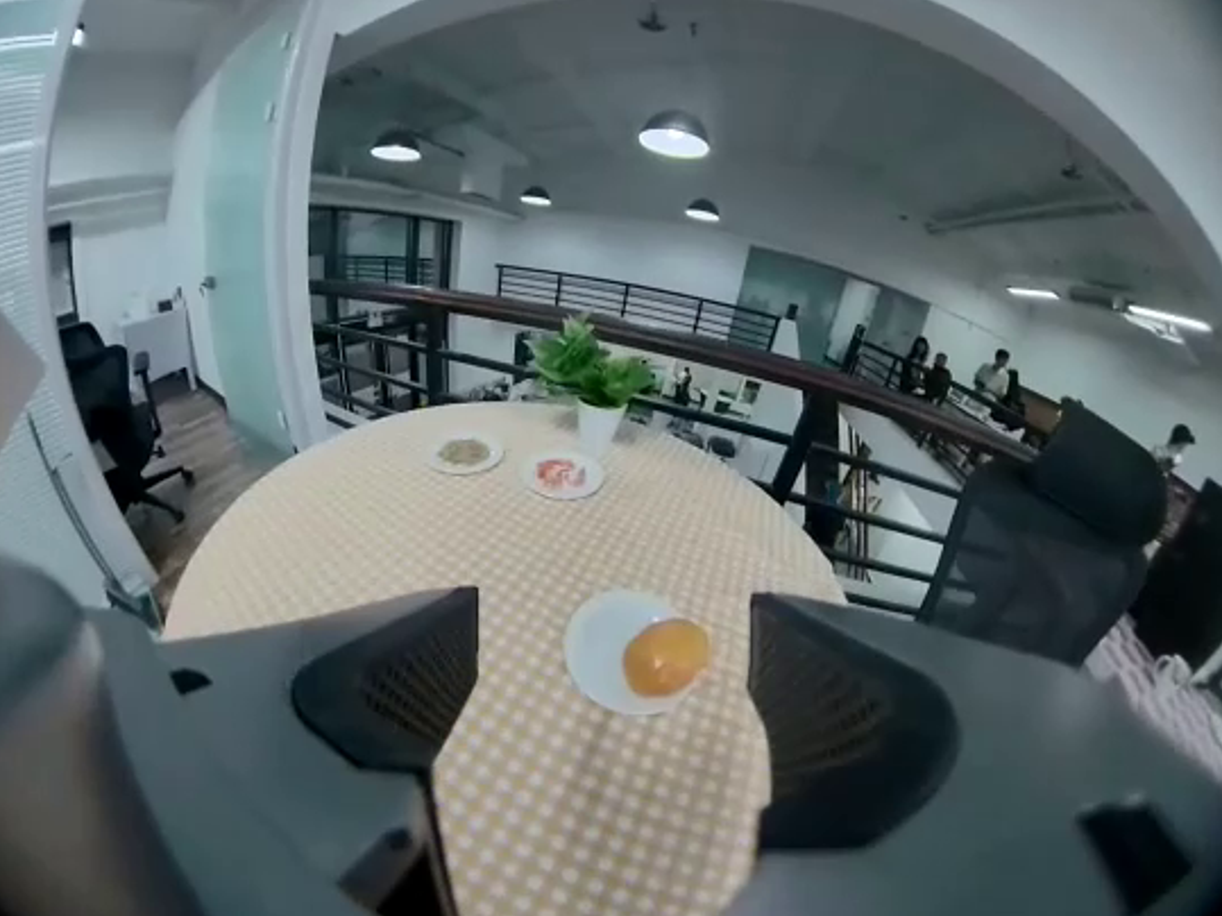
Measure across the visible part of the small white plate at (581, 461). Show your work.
True size ≈ 15.1 cm
Edge pixels: (522, 476), (604, 476)
Size in the image = 604 - 522 = 82 px
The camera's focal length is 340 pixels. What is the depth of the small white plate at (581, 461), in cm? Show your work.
Distance from the camera = focal length * true size / size in the image = 340 * 15.1 / 82 = 62.6 cm
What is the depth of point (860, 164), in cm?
330.5
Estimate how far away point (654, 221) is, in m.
5.770
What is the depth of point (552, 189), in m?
5.878
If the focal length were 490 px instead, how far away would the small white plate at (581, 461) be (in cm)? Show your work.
Distance from the camera = focal length * true size / size in the image = 490 * 15.1 / 82 = 90.2 cm
